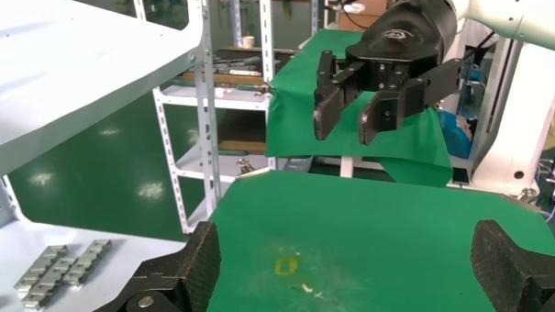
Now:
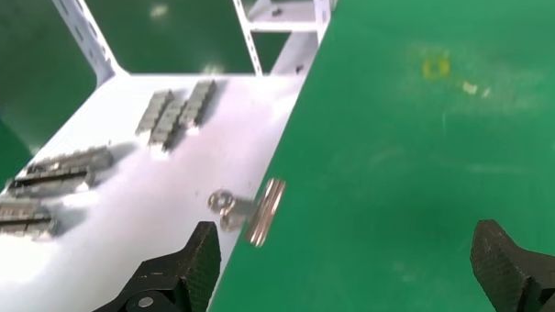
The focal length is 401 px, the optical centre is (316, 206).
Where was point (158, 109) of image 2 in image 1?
[46, 264]
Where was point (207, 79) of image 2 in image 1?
[105, 238]
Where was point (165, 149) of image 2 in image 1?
[40, 306]
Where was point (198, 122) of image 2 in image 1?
[82, 281]
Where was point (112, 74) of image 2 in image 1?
[13, 219]
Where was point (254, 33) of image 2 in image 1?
[181, 177]
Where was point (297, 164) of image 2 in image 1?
out of view
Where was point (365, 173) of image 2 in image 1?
out of view
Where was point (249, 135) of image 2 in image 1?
hidden
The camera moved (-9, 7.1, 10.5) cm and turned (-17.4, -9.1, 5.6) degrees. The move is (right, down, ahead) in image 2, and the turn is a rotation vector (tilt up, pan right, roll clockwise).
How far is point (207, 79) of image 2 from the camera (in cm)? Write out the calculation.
In image 1: (105, 238)
Lens distortion: small
Without the rotation = (105, 238) rotated by (17.4, 9.1, -5.6) degrees = (177, 133)
Parallax in y = 133 − 79 = 54 px
Pixels from centre = 133 − 206 = -73 px
Depth = (focal length × move down − pixels from centre × move ahead) / parallax = (401 × 7.1 − (-73) × 10.5) / 54 = (2847.1 − (-766.5)) / 54 = 3613.6 / 54 = 66.9 cm
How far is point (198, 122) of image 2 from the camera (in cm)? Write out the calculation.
In image 1: (82, 281)
Lens distortion: small
Without the rotation = (82, 281) rotated by (17.4, 9.1, -5.6) degrees = (166, 175)
Parallax in y = 175 − 122 = 53 px
Pixels from centre = 175 − 206 = -31 px
Depth = (focal length × move down − pixels from centre × move ahead) / parallax = (401 × 7.1 − (-31) × 10.5) / 53 = (2847.1 − (-325.5)) / 53 = 3172.6 / 53 = 59.9 cm
